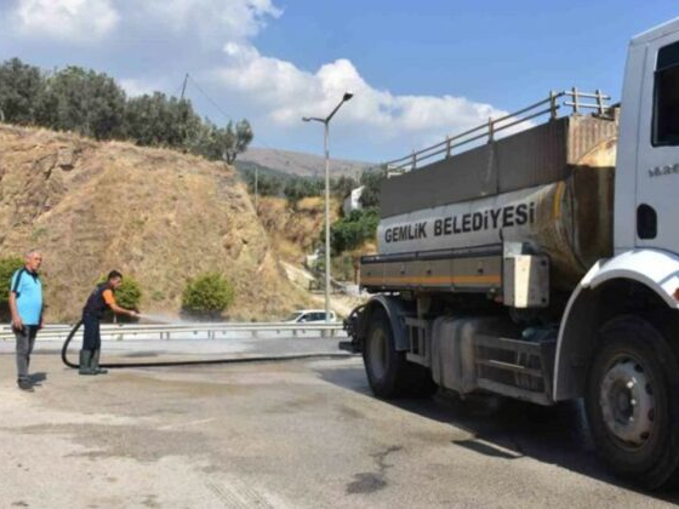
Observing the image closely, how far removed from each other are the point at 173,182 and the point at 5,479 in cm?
3827

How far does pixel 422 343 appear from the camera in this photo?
926cm

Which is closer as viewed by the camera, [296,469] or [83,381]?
[296,469]

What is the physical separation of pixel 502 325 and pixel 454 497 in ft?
8.94

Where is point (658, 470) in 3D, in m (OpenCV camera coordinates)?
(2.10, 1.42, 5.27)

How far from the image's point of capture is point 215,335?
25.2 m

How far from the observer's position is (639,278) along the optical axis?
5.46 m

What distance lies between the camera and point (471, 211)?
28.0 ft

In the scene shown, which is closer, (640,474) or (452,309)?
(640,474)

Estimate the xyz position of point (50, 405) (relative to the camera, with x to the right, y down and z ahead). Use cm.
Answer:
(-341, 178, 936)

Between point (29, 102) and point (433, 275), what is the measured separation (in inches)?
1702

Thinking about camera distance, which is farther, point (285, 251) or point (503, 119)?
point (285, 251)

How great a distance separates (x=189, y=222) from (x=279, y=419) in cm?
3442

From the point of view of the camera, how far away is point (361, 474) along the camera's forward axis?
20.2 feet

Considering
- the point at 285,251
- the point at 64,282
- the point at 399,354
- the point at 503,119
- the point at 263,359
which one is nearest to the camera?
the point at 503,119

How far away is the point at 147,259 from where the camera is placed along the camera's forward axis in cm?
3956

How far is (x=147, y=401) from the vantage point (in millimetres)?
9766

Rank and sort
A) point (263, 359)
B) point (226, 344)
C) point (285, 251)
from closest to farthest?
point (263, 359) → point (226, 344) → point (285, 251)

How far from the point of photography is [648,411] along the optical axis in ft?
17.8

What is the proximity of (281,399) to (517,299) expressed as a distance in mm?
4085

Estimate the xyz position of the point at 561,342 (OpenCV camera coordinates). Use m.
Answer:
(1.75, 0.69, 6.29)

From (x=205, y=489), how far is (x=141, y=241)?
35.5 meters

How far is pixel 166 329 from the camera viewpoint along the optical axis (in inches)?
971
